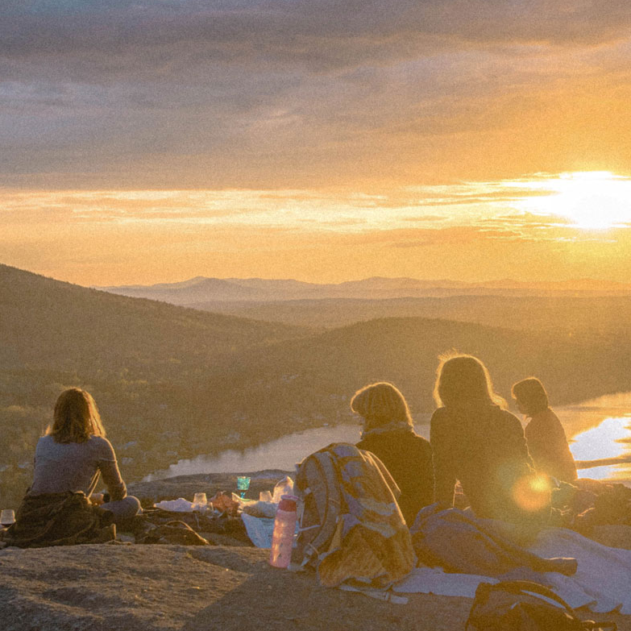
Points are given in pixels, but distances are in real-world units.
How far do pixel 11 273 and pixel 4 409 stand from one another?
161 feet

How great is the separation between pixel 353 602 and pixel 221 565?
1256 millimetres

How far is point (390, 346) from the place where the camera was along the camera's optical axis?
49552 mm

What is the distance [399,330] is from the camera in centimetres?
5310

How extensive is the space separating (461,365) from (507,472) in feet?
3.19

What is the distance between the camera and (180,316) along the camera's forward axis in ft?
243

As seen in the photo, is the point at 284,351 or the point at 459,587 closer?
the point at 459,587

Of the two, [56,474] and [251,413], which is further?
[251,413]

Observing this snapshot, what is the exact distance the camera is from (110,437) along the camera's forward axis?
29434 millimetres

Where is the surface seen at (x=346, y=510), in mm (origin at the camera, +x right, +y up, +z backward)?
(239, -1492, -6362)

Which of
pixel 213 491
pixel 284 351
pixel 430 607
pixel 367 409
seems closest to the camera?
pixel 430 607

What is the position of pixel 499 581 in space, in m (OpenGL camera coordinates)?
(1.32, -1.92, -6.05)

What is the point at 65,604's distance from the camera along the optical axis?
5.37 metres

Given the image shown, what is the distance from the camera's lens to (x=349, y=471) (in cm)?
644

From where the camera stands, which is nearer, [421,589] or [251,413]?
[421,589]

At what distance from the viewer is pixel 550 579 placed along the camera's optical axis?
6.45m

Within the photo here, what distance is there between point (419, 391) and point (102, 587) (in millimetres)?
37853

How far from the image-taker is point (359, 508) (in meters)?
6.30

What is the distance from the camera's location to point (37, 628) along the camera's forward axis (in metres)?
4.94

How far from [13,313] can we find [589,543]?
64647 millimetres

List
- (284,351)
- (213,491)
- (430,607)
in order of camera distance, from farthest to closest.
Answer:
(284,351) > (213,491) > (430,607)

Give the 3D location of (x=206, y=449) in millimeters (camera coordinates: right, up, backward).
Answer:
(-3771, -4645, -28641)

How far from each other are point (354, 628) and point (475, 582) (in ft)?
4.30
